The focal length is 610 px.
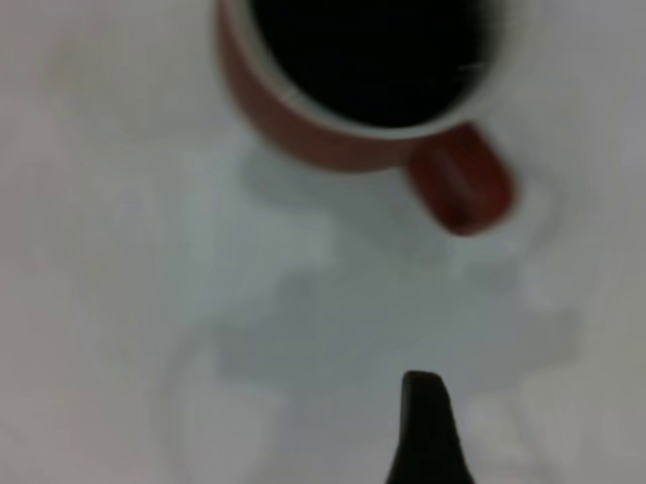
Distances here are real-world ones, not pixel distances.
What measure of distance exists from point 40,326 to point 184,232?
0.067m

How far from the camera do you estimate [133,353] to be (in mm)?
252

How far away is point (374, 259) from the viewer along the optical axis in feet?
0.866

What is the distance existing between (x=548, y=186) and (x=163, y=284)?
17.1 centimetres

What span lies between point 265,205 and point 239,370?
0.071 meters

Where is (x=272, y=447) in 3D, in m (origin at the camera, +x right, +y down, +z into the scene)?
(-0.019, 0.086, 0.264)

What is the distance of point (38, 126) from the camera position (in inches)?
9.53

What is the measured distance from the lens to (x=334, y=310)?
0.263 m

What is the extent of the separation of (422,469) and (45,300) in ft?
0.651

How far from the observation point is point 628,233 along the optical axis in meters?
0.278

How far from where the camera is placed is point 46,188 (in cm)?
24.3

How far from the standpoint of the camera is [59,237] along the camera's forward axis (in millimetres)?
245

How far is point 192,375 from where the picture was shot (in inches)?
10.08

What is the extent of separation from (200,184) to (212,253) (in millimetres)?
29

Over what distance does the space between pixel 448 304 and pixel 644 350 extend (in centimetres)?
9.4

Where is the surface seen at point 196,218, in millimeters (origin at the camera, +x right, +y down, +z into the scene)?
(-50, -12, 252)

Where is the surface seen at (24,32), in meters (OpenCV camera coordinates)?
(-0.114, -0.083, 0.240)

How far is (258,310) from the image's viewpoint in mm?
258
